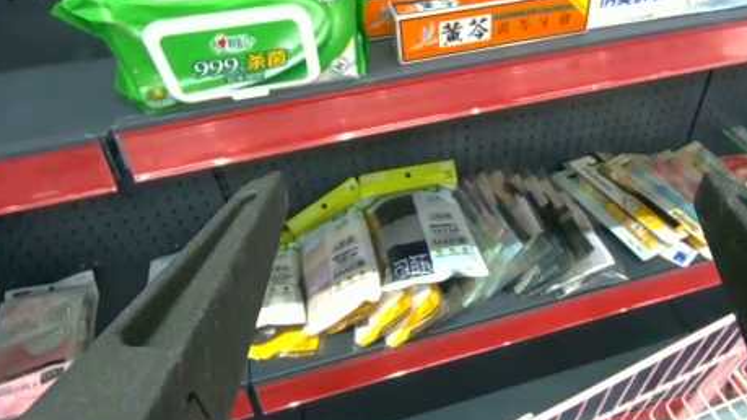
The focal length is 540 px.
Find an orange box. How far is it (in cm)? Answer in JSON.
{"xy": [446, 25], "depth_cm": 46.1}
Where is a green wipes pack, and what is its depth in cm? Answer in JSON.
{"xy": [230, 25], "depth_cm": 37.7}
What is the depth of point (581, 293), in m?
0.764
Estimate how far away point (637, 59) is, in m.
0.506
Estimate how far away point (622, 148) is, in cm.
100.1
